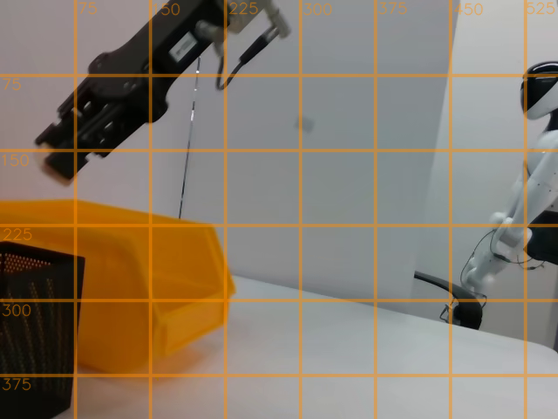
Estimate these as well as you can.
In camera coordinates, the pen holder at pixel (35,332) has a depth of 33.5 centimetres.
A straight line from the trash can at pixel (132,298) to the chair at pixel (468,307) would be 101.8 centimetres long.
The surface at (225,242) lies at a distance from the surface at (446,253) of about 176.0 centimetres.
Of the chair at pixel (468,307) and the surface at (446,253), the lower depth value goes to the chair at pixel (468,307).
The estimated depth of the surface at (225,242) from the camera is 89.7 centimetres.
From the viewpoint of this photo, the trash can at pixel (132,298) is 41.8 centimetres away.
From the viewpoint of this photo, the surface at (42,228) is 44.1 centimetres away.
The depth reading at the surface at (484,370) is 58.3 centimetres.
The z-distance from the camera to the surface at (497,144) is 234.0 centimetres.
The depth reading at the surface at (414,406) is 46.4 centimetres.
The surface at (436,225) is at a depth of 242.8 centimetres.
